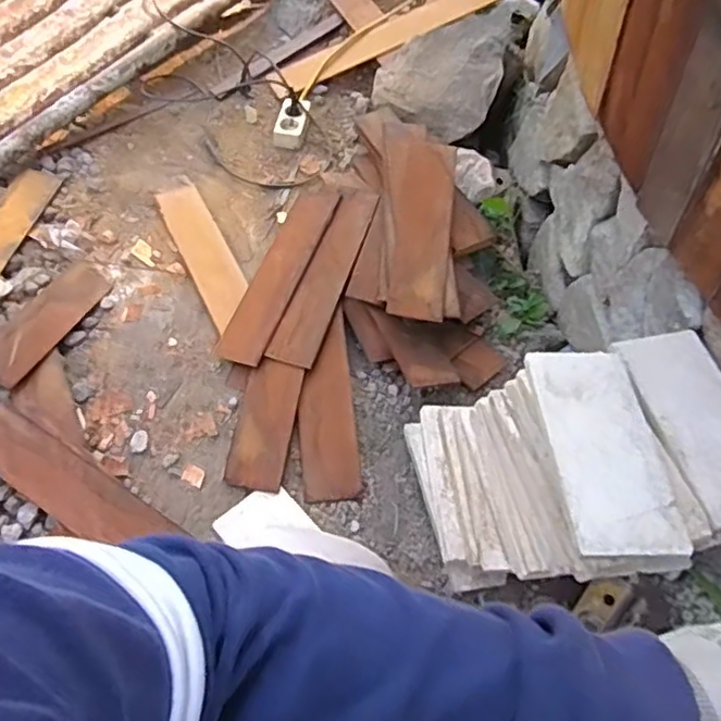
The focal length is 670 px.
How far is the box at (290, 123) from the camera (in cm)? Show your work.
Edge pixels: (297, 99), (282, 148)
True size ≈ 10.0 cm
Size in the image = √((297 - 282)² + (148 - 99)²) = 51 px
Distance = focal length · true size / size in the image = 670 · 10.0 / 51 = 131.4 cm
